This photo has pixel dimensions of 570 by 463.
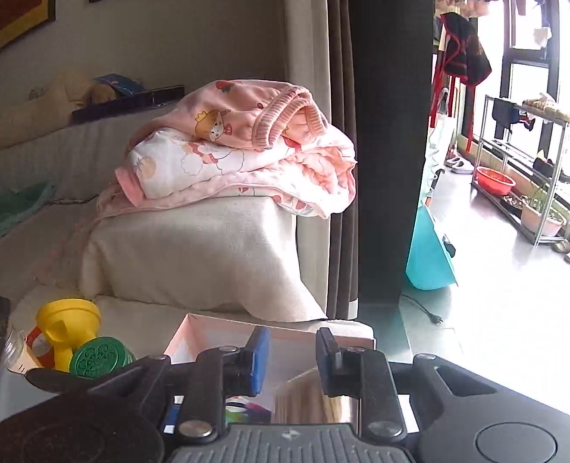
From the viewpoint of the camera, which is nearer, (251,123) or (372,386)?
(372,386)

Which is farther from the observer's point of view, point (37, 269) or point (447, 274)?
point (447, 274)

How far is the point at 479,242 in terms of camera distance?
1.556 metres

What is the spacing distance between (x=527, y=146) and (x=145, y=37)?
2543 mm

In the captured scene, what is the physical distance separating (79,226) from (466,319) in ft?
4.419

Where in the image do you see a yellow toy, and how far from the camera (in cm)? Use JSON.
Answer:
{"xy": [67, 322], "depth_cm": 30.3}

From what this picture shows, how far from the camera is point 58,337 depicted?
301mm

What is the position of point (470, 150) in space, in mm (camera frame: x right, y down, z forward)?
(1796, -822, 2699)

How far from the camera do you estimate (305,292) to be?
0.364m

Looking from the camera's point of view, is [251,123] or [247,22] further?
[247,22]

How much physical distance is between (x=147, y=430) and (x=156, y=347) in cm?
35.3

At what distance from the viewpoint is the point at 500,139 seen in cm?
213.4

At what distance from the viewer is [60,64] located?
3.248 ft

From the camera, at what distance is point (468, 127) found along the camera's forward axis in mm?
2730

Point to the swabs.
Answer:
(308,399)

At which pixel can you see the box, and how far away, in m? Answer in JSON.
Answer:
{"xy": [200, 326], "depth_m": 0.321}

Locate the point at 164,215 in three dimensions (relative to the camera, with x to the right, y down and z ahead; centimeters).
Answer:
(-15.0, -2.1, 38.0)

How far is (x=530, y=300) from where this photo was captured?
1.117 m

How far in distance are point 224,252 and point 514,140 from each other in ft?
8.694

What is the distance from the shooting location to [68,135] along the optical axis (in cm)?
92.9
